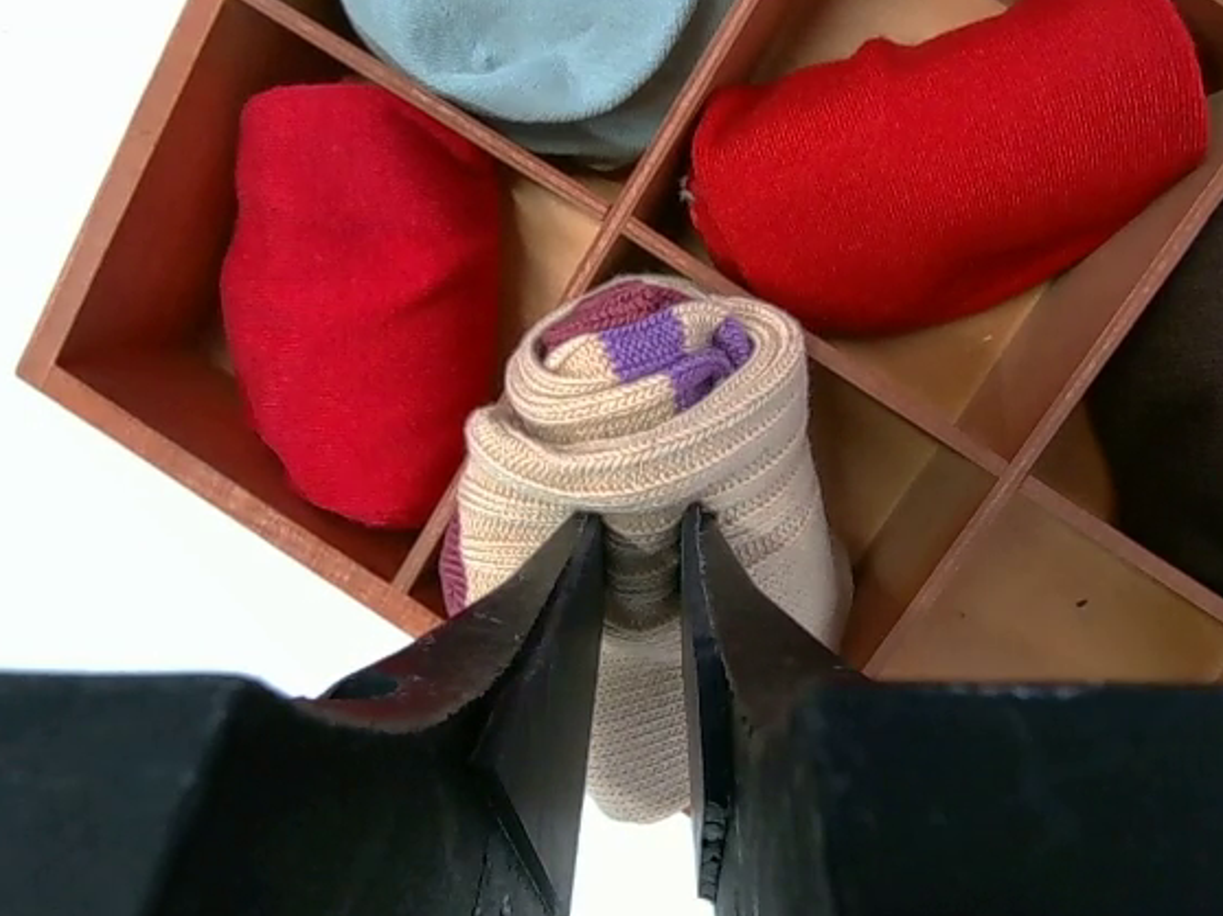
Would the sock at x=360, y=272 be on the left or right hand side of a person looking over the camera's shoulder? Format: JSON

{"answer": "left"}

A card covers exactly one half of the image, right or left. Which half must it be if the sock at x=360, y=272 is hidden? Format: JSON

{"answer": "left"}

